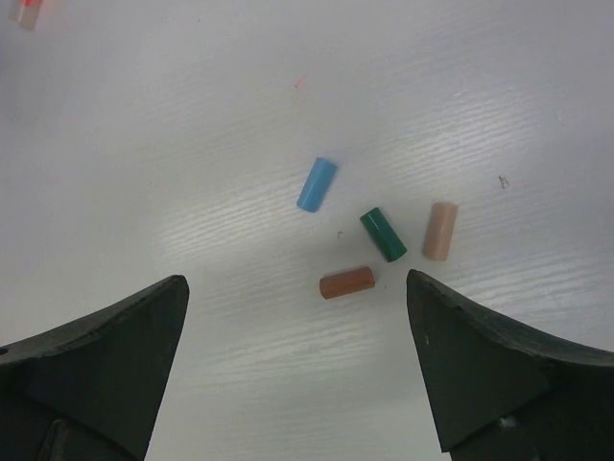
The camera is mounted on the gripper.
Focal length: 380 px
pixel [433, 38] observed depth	0.201 metres
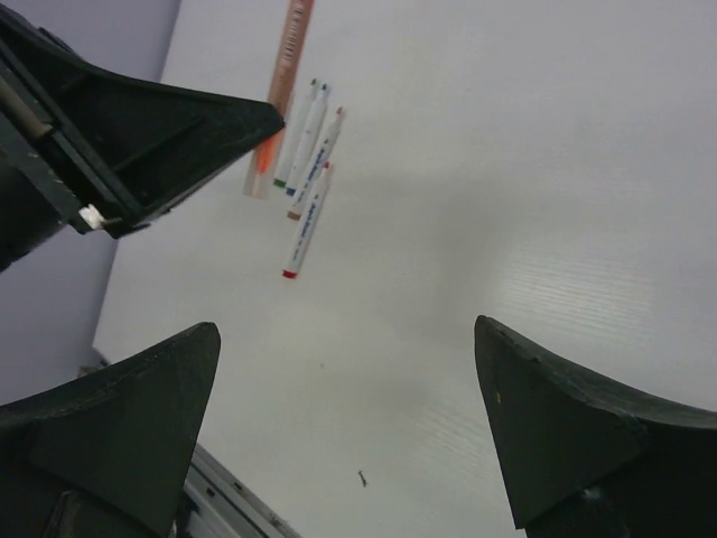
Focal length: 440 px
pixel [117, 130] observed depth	0.201 metres
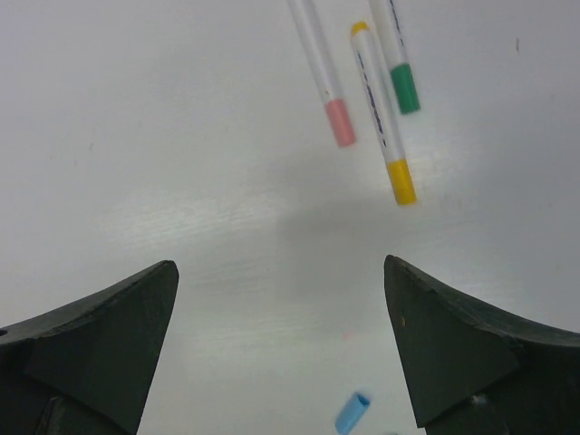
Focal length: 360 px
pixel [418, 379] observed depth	0.109 metres
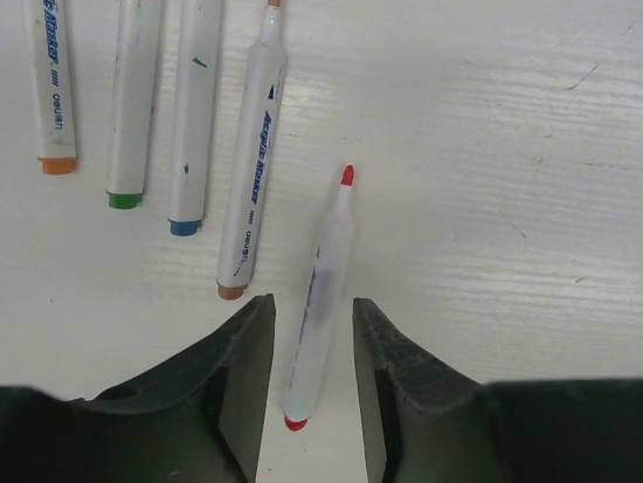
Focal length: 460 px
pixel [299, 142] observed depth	0.168 metres
